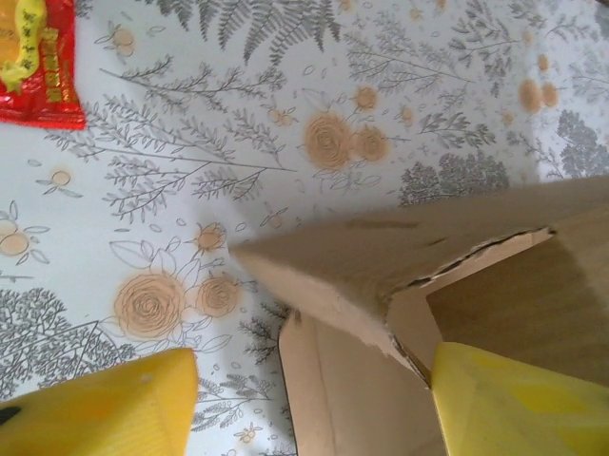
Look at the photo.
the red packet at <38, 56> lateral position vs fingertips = left: 5.8 inches
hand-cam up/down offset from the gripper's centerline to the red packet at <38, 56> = up: 2.7 inches
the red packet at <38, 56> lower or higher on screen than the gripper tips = higher
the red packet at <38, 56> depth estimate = 7.7 inches
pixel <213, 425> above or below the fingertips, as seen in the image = below
